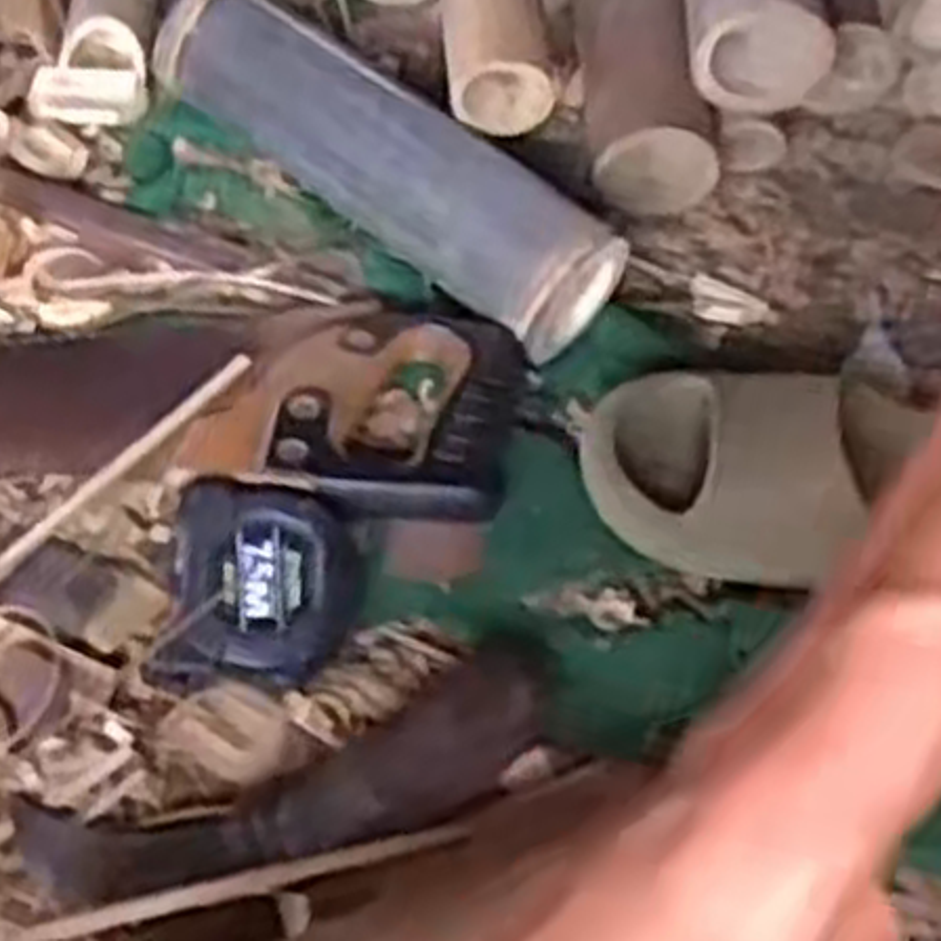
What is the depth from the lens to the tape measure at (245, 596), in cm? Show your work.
Edge pixels: (172, 584), (367, 584)
Actual size parallel to the image plane: about 8.5 cm
Size in pixels = 367 - 172 = 195 px
Focal length: about 1600 px
Distance from the camera = focal length * actual size / size in pixels = 1600 * 8.5 / 195 = 69.7 cm
